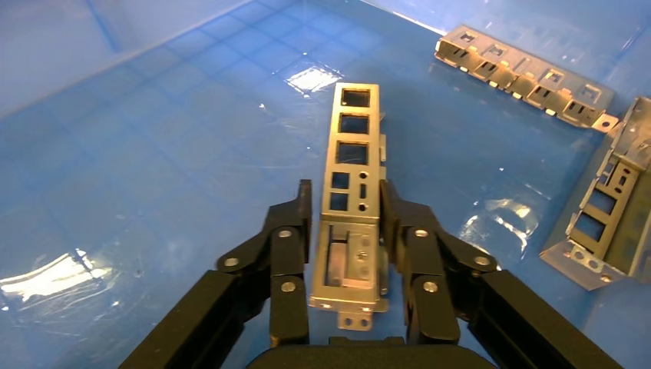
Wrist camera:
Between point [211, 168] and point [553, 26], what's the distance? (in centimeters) 24.2 cm
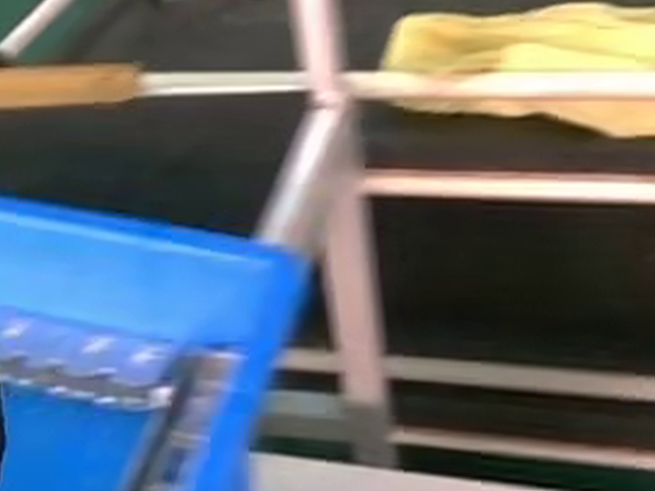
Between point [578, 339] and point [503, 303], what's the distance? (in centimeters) 11.5 cm
